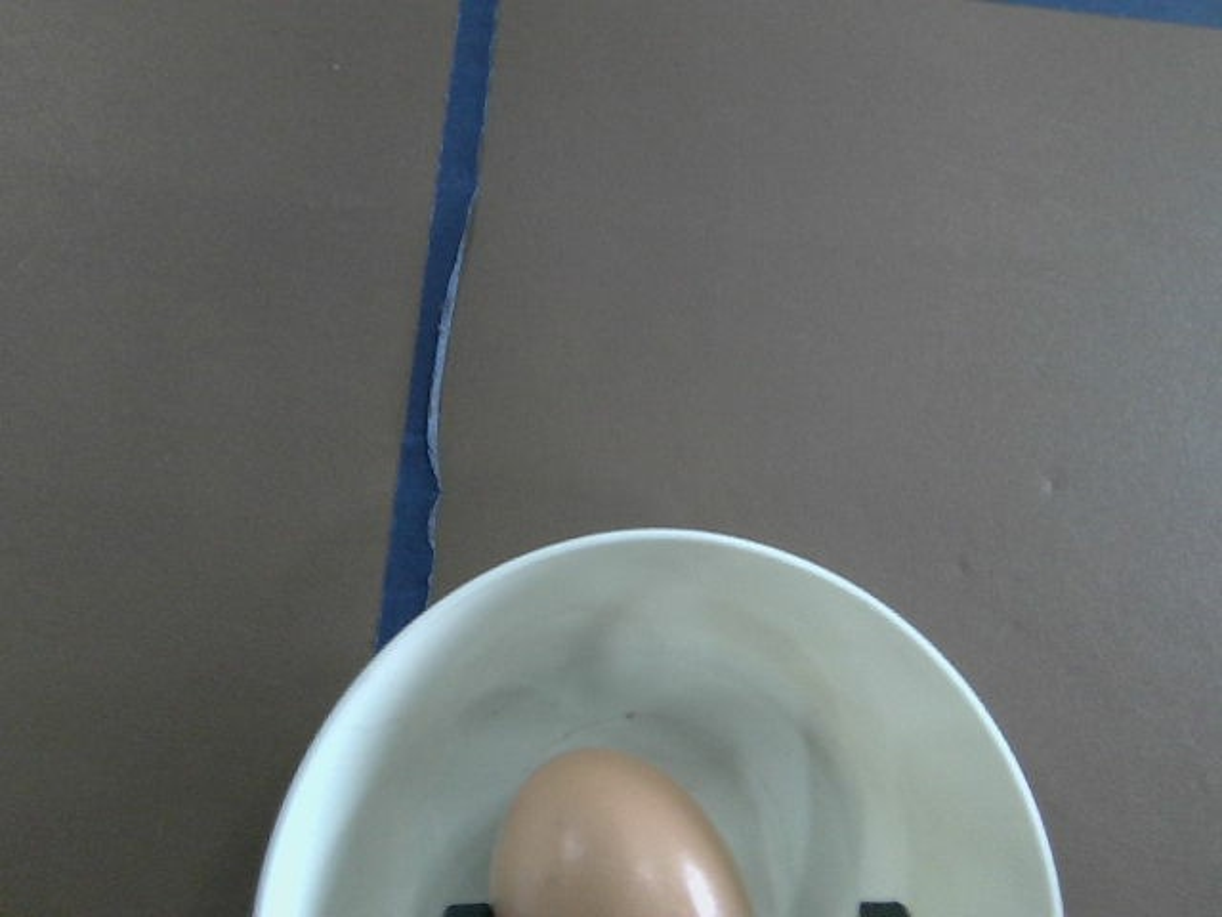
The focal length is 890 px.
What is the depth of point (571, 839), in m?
0.162
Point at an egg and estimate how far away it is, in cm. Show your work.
Pixel: (604, 839)
Opposite edges: (501, 832), (716, 832)
Size in pixels = 716 - 501 = 215 px
Physical size ≈ 4.2 cm
Depth = focal length * physical size / size in pixels = 890 * 4.2 / 215 = 17.4 cm
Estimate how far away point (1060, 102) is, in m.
0.229
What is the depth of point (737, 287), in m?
0.210
